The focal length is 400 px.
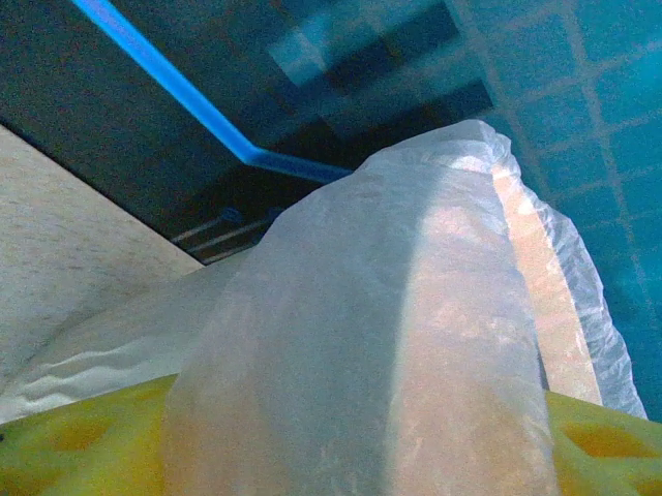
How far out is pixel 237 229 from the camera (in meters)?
0.340

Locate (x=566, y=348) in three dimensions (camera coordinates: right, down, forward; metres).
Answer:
(0.123, 0.053, 0.209)

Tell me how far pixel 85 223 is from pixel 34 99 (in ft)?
0.313

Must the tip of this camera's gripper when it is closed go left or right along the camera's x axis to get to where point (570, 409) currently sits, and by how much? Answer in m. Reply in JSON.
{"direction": "right", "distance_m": 0.042}

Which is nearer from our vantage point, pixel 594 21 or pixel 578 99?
pixel 594 21

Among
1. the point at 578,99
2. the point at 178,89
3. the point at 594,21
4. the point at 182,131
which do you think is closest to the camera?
the point at 594,21

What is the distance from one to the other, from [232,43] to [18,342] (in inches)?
9.43

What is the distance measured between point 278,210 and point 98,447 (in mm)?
254

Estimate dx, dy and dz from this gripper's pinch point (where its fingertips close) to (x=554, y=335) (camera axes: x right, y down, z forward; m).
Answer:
(0.116, 0.012, 0.116)

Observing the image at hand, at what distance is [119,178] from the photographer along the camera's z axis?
1.026 feet

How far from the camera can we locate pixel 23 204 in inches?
11.24

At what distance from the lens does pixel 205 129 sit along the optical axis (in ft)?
0.839

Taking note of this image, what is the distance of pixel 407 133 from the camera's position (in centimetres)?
23.0

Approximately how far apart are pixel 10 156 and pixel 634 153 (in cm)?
39.9

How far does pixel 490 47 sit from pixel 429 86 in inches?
1.29

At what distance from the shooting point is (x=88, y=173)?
315 millimetres

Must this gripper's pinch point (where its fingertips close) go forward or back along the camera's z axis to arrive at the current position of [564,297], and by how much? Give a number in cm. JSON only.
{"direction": "forward", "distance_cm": 10.6}

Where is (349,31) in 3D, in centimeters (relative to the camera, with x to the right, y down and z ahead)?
(0.9, -10.2, 19.0)

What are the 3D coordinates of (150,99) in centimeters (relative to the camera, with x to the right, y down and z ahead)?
(-11.1, -9.1, 24.5)

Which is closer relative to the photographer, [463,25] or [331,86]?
[463,25]

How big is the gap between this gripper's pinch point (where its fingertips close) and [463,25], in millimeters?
169

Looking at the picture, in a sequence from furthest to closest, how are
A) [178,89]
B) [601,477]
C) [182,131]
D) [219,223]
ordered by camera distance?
[219,223], [182,131], [178,89], [601,477]

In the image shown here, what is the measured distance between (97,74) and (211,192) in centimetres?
10.4

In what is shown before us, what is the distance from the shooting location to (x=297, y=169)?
271mm

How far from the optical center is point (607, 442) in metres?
0.068

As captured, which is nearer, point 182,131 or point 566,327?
point 566,327

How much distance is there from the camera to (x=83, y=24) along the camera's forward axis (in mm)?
212
